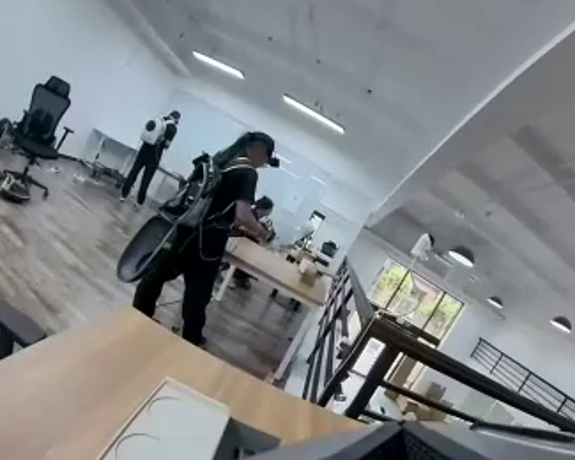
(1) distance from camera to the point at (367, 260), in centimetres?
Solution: 602.2 cm.
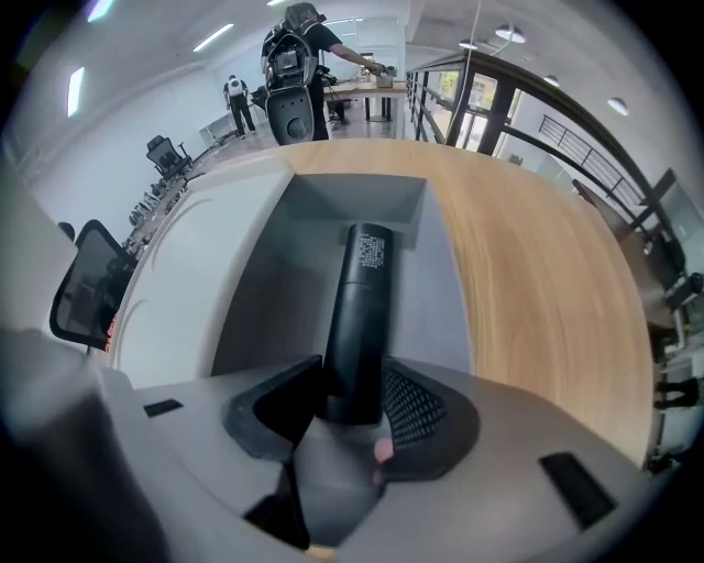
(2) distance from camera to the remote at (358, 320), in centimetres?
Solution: 11.0 cm.
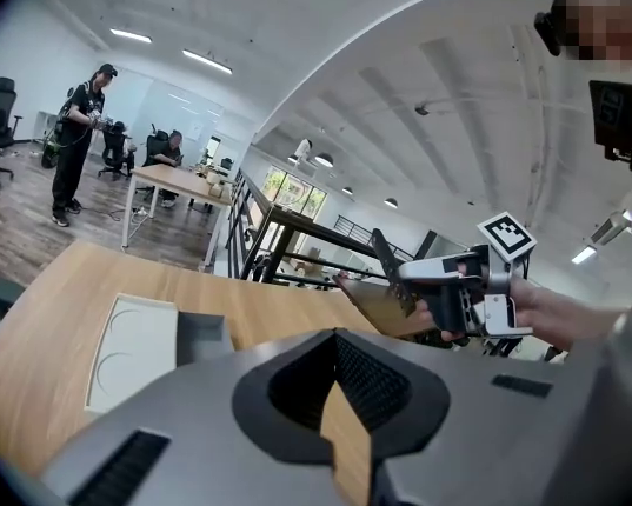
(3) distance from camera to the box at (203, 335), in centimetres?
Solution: 38.1 cm.
